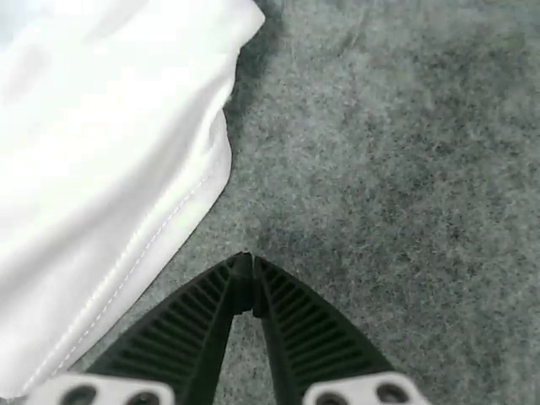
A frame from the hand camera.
Give me the range from the camera to point column 297, row 338. -> 9.0 cm.
What distance is point column 71, row 219 from the camera at? -> 13.6 cm.
Length of the straight line joining point column 59, row 196 and point column 43, row 317? -> 4.4 cm.
Find the depth of point column 141, row 258. -> 13.9 cm.
what depth is point column 43, row 317 at -> 13.6 cm.
What's the camera depth reading for point column 29, row 182? -> 14.1 cm.
What's the camera's distance to point column 59, row 196? -> 13.9 cm.
